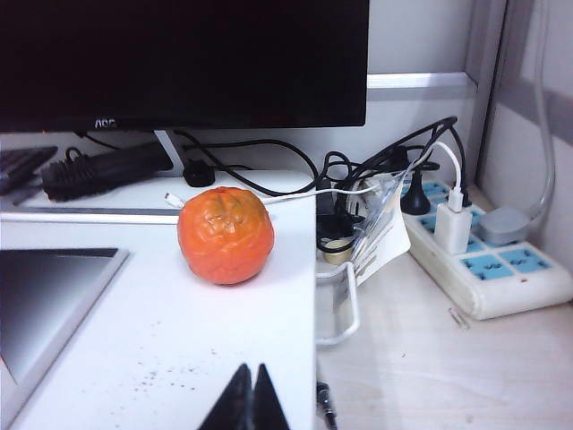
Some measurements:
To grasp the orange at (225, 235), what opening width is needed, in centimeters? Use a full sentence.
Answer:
The width of the orange at (225, 235) is 7.0 cm.
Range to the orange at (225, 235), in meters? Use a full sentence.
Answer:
The depth of the orange at (225, 235) is 0.289 m.
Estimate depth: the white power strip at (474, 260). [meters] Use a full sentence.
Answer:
The depth of the white power strip at (474, 260) is 0.380 m.
